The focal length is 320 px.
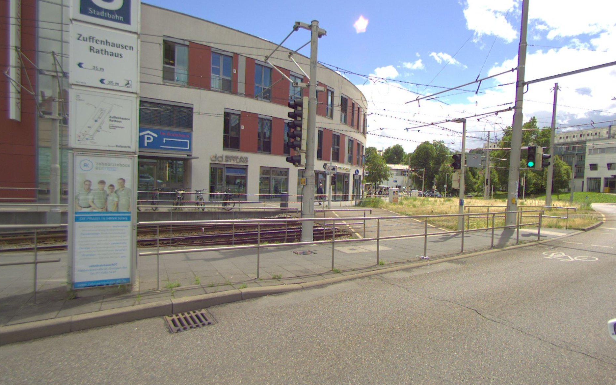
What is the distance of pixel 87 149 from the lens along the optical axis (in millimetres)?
4066

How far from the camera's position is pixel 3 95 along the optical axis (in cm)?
1710

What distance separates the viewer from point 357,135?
38855 mm

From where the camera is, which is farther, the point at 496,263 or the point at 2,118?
the point at 2,118

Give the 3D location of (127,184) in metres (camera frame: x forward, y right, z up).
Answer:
(4.26, -2.37, 0.10)

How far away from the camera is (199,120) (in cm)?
2273

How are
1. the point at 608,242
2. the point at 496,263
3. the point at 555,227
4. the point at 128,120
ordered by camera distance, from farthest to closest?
1. the point at 555,227
2. the point at 608,242
3. the point at 496,263
4. the point at 128,120

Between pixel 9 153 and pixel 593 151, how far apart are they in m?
105

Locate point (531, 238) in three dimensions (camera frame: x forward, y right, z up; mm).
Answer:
(9992, 6919, -1377)

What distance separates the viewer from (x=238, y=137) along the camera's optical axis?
24417 millimetres

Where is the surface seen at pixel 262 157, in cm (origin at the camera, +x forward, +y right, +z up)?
(2588, -363, 266)

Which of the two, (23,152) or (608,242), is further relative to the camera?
(23,152)

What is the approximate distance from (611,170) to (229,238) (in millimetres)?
96747

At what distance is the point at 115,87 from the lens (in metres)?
4.19

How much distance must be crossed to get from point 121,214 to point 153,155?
65.5ft

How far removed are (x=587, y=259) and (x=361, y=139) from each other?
114 ft

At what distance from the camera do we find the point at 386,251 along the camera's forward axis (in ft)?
25.6

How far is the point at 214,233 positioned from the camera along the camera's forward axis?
11.3 m

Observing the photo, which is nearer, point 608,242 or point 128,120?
point 128,120

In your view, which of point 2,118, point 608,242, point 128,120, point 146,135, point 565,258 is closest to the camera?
point 128,120

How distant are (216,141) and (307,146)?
52.9 ft

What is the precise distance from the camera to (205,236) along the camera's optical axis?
1116cm

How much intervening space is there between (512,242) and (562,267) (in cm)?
279
